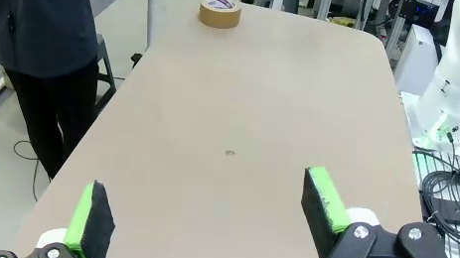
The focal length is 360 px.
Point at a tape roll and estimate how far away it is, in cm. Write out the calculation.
Position in the image: (220, 12)
Opposite edges: (199, 12), (240, 12)
Size in pixels = 240 − 199 = 41 px
Physical size ≈ 10.8 cm
Distance = focal length × physical size ÷ size in pixels = 360 × 10.8 ÷ 41 = 94.8 cm
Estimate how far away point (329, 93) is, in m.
0.725
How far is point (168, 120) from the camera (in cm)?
63.6
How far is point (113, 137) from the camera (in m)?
0.593
